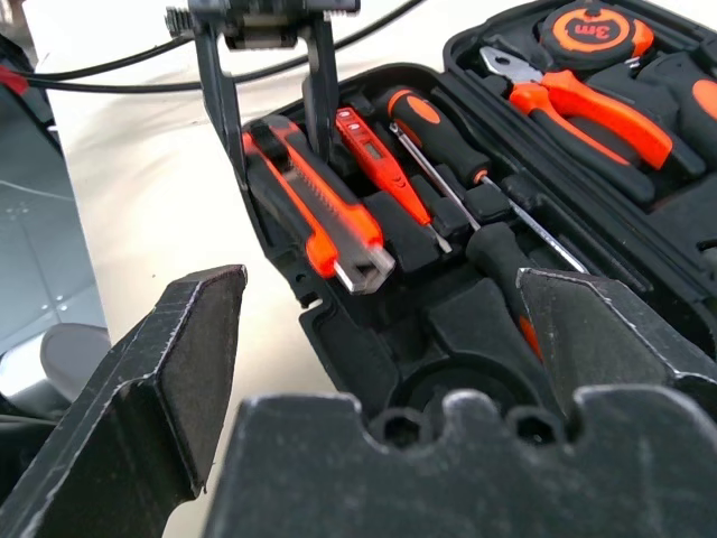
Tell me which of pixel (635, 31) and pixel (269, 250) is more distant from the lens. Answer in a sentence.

Of pixel (635, 31) and pixel (269, 250), the one with the larger depth is pixel (635, 31).

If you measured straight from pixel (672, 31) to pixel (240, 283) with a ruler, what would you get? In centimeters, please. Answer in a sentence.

The estimated distance from pixel (240, 283) to pixel (672, 31) is 31.4cm.

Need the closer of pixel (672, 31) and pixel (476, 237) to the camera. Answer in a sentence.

Between pixel (672, 31) and pixel (476, 237), the one that comes first in depth is pixel (476, 237).

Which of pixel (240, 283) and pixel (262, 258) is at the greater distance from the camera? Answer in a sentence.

Checking pixel (240, 283) against pixel (262, 258), the farther from the camera turns out to be pixel (262, 258).

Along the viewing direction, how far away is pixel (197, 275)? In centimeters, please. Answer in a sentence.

The z-distance from the camera to pixel (197, 275) is 8.5cm.

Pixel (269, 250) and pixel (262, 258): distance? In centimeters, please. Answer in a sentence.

Measured point to point, pixel (269, 250) and pixel (262, 258) are 3.4cm apart.

